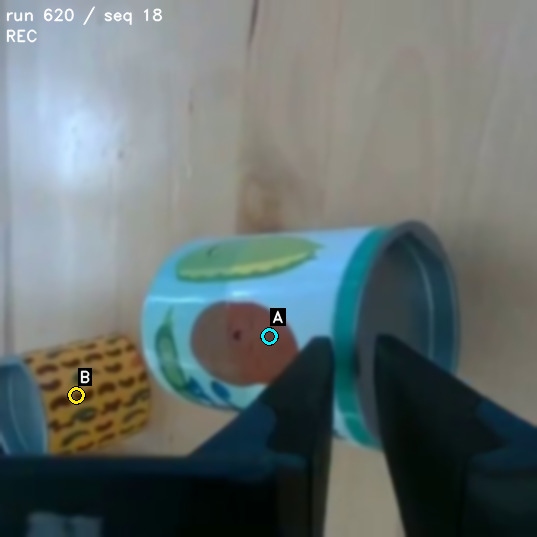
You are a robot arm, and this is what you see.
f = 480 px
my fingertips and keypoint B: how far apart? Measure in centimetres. around 18.6 centimetres
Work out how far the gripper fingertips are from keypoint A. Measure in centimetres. around 2.3 centimetres
